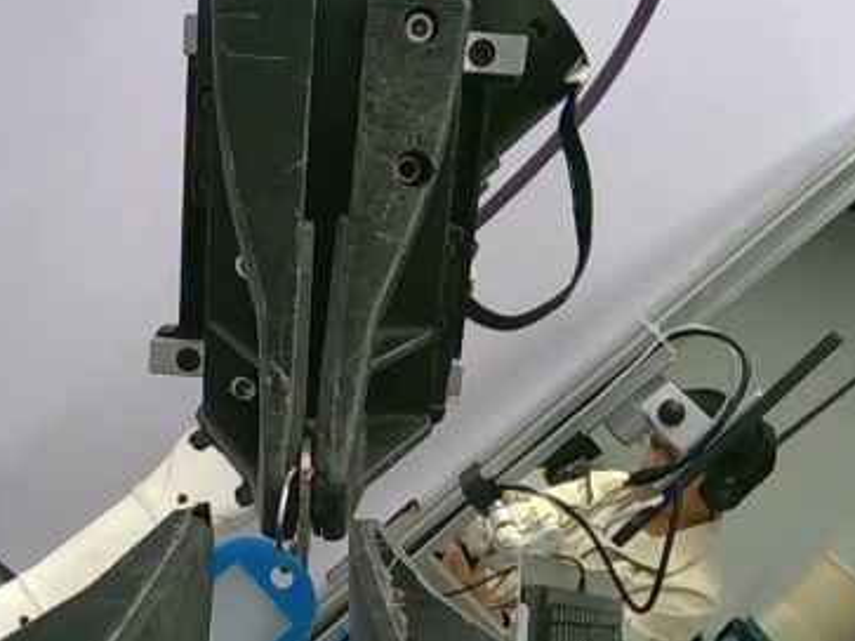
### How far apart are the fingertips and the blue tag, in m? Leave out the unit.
0.011

